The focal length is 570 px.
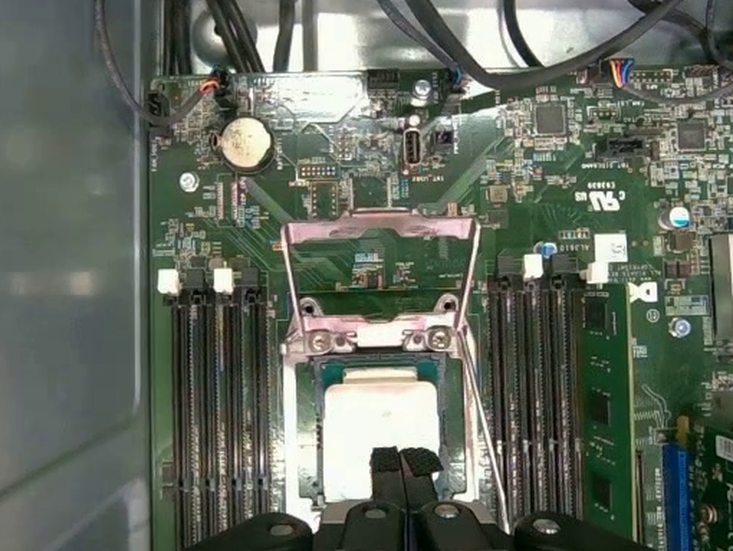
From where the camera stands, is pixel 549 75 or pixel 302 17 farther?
pixel 302 17

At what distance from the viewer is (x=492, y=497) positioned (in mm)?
225

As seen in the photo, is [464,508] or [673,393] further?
[673,393]

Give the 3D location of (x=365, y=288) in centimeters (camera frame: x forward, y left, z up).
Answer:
(22.7, 0.0, -0.5)

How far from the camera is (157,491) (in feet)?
0.733

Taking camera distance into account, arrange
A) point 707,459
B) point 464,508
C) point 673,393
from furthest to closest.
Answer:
point 673,393
point 707,459
point 464,508

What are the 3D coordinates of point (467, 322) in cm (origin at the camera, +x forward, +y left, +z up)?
(22.6, -4.0, -1.9)

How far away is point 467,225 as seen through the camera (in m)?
0.174

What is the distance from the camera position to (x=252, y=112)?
0.228 m

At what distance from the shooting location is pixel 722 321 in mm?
224

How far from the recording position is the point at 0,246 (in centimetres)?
13.7

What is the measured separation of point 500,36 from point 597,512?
19.5 cm

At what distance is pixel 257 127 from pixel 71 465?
134mm

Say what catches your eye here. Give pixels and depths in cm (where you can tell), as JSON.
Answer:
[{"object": "case wall", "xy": [26, 192], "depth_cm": 14.8}, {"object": "cpu cover", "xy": [377, 229]}]

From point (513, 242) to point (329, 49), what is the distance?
0.114m

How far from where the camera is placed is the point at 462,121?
0.752 ft

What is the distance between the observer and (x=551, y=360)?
0.224 m

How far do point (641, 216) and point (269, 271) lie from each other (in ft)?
0.497
